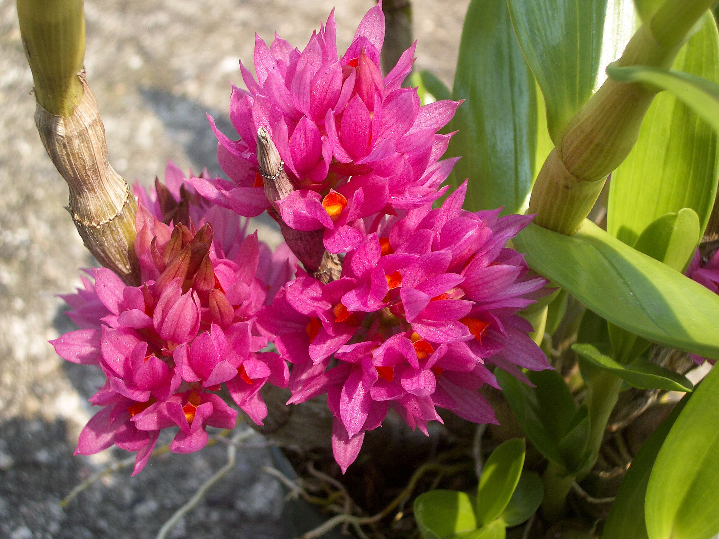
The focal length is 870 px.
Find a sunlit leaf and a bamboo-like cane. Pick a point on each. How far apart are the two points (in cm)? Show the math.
Sunlit leaf: at (635, 371), depth ≈ 21.9 cm
Bamboo-like cane: at (292, 236), depth ≈ 21.1 cm
Difference across the image ≈ 9.2 cm
Depth difference = 21.9 - 21.1 = 0.8 cm
Total distance = √(difference across the image² + depth difference²) = √(9.2² + 0.8²) = 9.2 cm
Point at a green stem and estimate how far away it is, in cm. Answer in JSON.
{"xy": [599, 411], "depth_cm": 27.1}
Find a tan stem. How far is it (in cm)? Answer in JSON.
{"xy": [93, 184], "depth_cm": 21.2}
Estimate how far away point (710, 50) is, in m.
0.245
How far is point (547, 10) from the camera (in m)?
0.230
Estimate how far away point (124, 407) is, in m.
0.223
